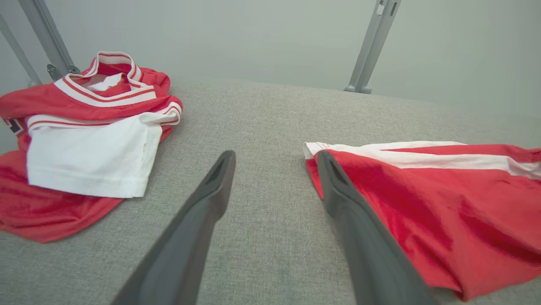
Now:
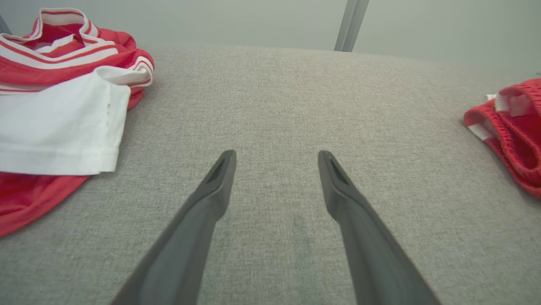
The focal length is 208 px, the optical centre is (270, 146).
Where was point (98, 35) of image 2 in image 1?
[141, 78]
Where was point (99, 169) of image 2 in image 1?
[132, 194]
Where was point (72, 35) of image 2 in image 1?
[120, 74]
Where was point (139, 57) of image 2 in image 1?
[171, 103]
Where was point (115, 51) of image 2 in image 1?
[153, 95]
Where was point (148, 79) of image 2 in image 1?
[176, 119]
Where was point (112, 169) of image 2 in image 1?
[141, 195]
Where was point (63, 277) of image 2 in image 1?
[98, 275]
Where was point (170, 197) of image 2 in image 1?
hidden
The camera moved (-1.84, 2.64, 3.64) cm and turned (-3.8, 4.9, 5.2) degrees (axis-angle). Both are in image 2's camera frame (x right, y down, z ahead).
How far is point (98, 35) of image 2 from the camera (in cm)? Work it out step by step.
Match in image 1: (141, 78)
Lens distortion: too large to triangulate
Depth: about 21.2 cm
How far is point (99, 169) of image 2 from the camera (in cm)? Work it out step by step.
Match in image 1: (132, 194)
Lens distortion: small
Without the rotation = (132, 194) rotated by (3.8, -4.9, -5.2) degrees = (112, 196)
Parallax in y = 196 - 169 = 27 px
Pixels from centre = 196 - 146 = 50 px
Depth = (focal length * move down - pixels from centre * move ahead) / parallax = (208 * 2.64 - 50 * 3.64) / 27 = (549.12 - 182) / 27 = 367.12 / 27 = 13.6 cm
